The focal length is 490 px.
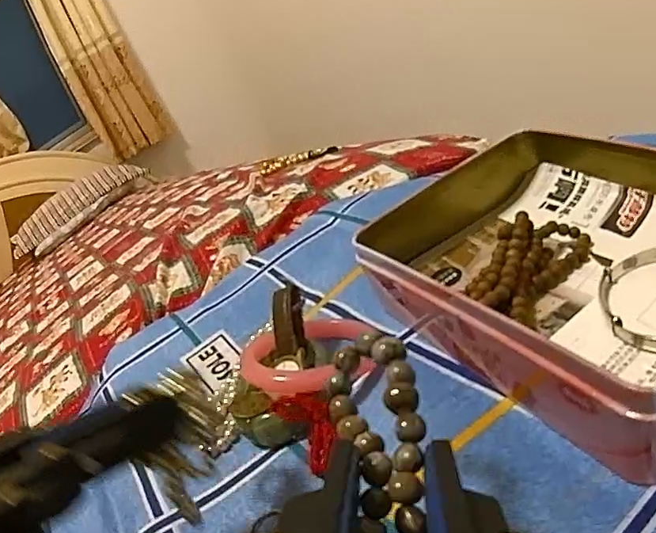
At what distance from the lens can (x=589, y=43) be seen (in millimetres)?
1059

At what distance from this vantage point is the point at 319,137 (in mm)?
2148

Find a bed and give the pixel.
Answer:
(96, 276)

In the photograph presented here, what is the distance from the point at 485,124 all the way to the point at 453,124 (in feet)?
0.41

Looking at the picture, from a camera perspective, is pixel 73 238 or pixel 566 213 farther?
pixel 73 238

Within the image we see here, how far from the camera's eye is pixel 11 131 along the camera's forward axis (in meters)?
1.82

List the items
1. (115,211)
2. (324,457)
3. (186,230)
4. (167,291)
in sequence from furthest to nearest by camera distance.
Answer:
(115,211) > (186,230) > (167,291) > (324,457)

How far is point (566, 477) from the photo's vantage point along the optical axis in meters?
0.14

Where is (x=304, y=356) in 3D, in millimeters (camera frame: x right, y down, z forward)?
(-13, 46, 247)

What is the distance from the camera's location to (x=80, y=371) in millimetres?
425

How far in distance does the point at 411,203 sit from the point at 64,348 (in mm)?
427

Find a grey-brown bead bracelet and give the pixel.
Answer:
(390, 424)

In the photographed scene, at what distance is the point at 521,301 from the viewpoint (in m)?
0.21

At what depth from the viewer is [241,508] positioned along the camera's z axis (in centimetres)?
19.7

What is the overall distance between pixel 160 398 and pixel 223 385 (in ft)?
0.41

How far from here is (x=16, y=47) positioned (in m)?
1.78

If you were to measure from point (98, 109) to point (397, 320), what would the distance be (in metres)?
2.15

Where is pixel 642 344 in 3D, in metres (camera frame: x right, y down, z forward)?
(0.131, 0.029, 0.170)

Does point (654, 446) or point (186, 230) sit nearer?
point (654, 446)
